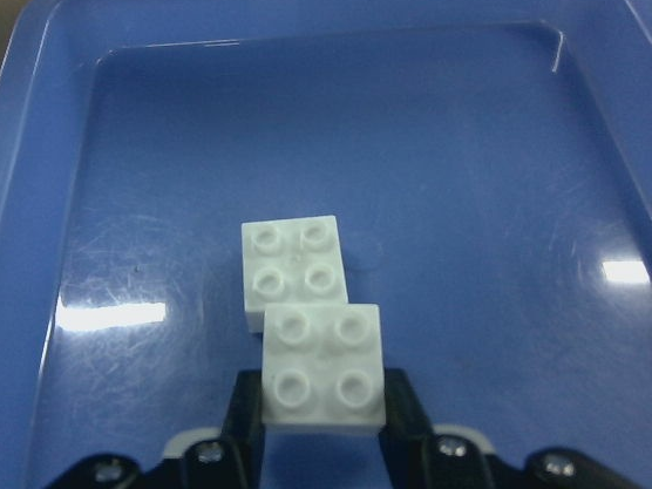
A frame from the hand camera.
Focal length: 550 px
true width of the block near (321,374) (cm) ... 3.1
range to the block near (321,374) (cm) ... 14.3
